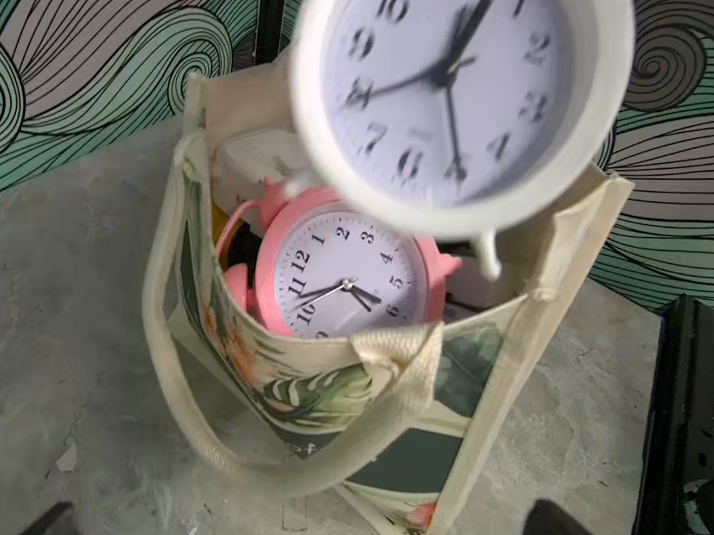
[request] From the gripper, is the pink clock at [345, 276] toward the left or right edge of the image?
[reply] right
[request] From the camera's view, to reach the canvas bag at [470, 405], which way must the pink clock at [345, 276] travel horizontally?
[reply] right
[request] Compared to the canvas bag at [470, 405], is the pink clock at [345, 276] down or up on screen?
[reply] up
